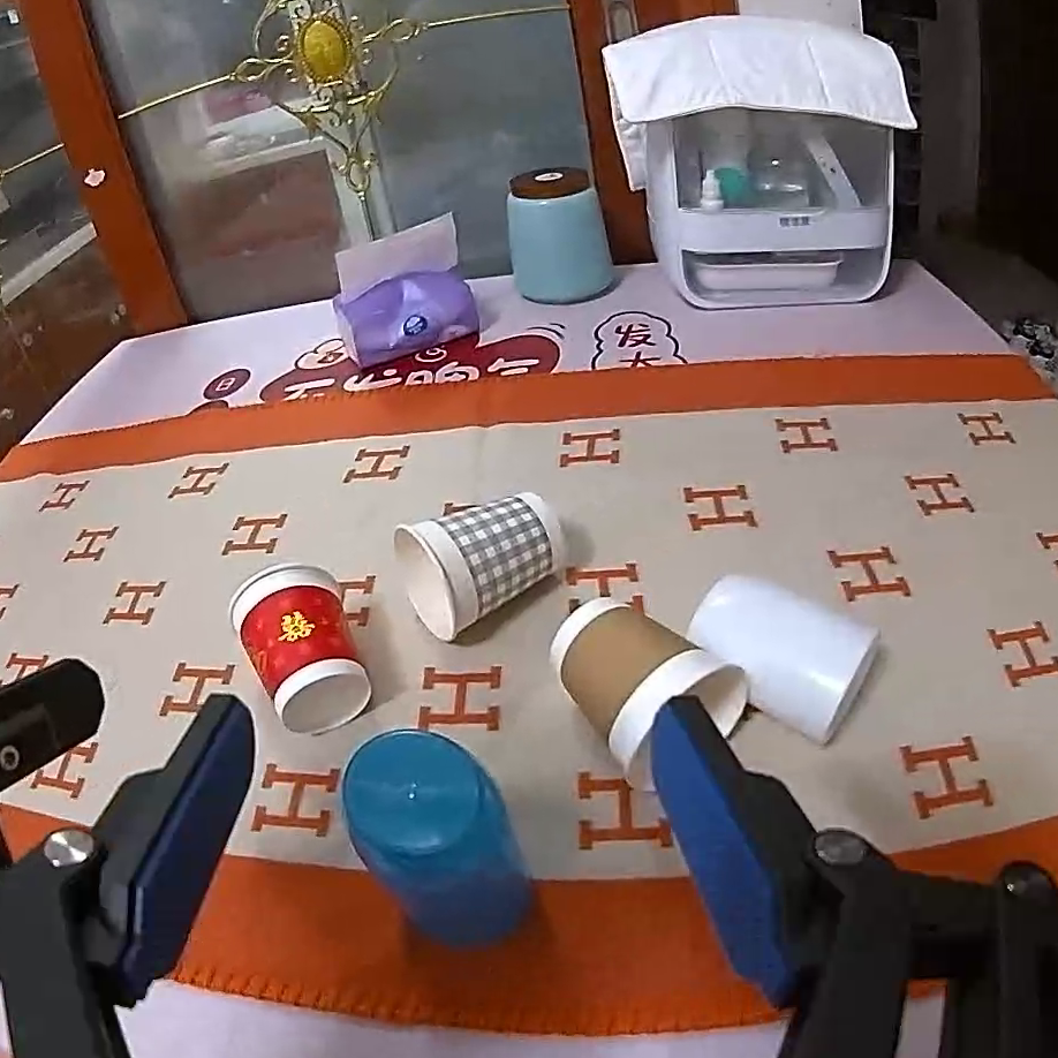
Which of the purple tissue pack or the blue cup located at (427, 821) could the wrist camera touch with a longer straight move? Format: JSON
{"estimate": "the purple tissue pack"}
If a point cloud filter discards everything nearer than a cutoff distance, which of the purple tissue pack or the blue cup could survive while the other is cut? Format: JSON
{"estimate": "the purple tissue pack"}
